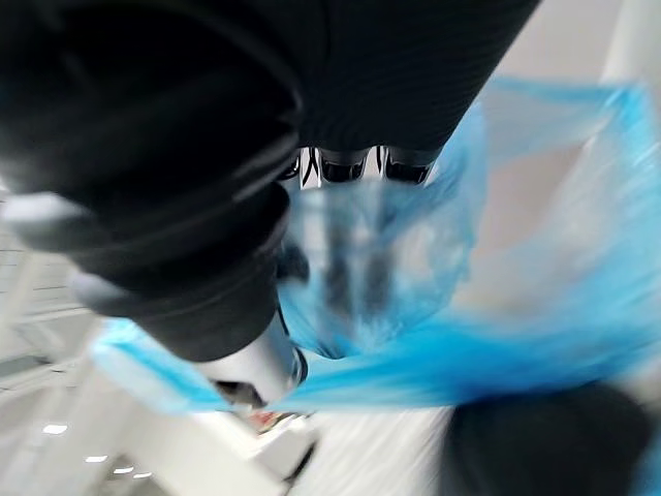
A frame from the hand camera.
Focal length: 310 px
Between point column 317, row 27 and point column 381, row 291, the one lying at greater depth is point column 381, row 291.
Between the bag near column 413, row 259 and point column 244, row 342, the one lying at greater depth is the bag near column 413, row 259.
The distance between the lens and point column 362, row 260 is 132 millimetres.
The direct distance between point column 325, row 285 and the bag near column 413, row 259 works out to 44 millimetres.
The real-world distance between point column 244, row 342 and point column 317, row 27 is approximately 66 millimetres.
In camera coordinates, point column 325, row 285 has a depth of 130 millimetres.
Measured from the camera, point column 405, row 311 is 146 millimetres away.
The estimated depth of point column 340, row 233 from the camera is 126 millimetres.
